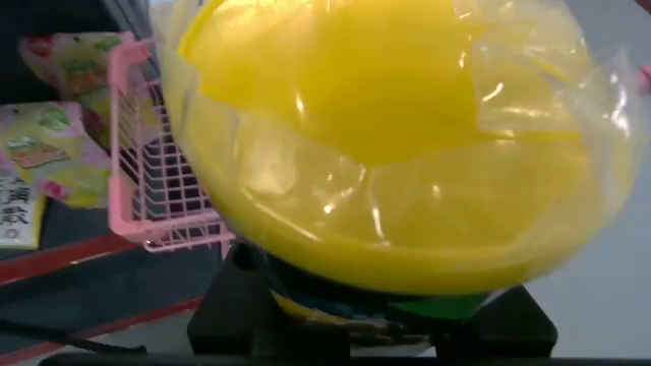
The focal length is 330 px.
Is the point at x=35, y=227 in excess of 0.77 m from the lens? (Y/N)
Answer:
N
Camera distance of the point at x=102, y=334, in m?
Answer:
0.912 m
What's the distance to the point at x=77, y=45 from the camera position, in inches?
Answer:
20.8 in
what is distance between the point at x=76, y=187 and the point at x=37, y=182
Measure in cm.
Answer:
5.3 cm
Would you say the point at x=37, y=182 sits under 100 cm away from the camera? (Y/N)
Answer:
Y
